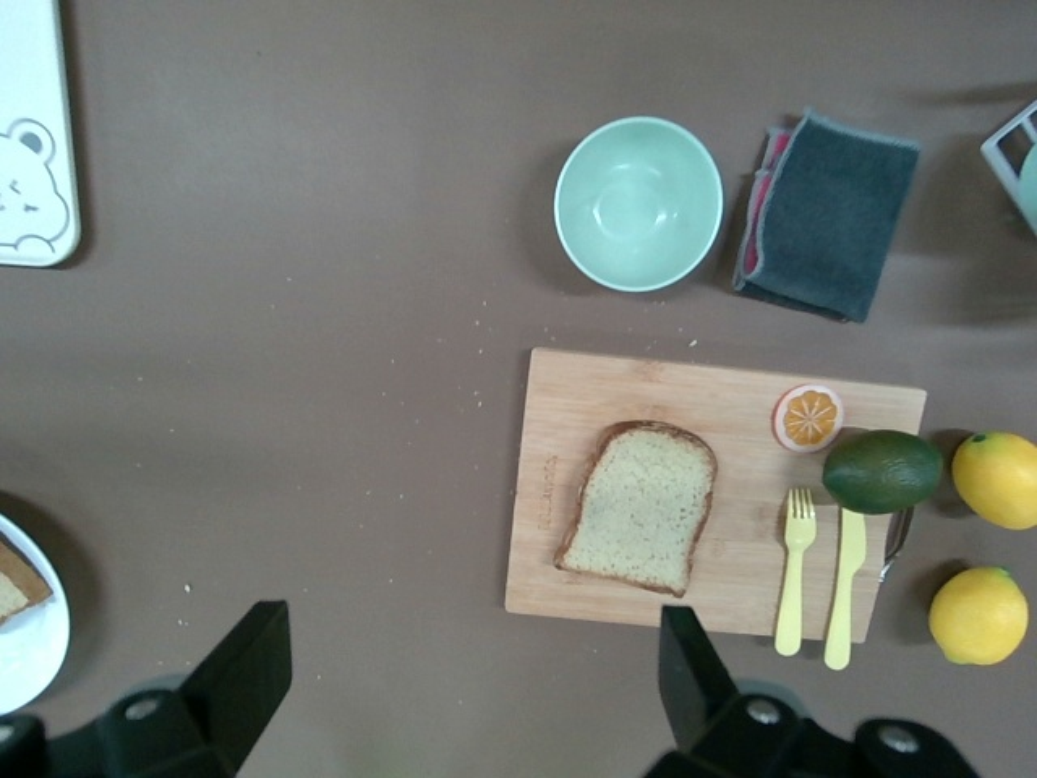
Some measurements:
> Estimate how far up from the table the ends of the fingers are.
36.9 centimeters
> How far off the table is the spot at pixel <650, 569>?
3.0 centimeters
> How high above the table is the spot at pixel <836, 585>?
1.7 centimeters
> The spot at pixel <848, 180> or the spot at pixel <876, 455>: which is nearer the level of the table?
the spot at pixel <848, 180>
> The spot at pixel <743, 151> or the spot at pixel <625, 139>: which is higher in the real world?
the spot at pixel <625, 139>
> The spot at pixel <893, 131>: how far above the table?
0.0 centimeters
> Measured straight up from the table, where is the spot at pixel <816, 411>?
1.9 centimeters
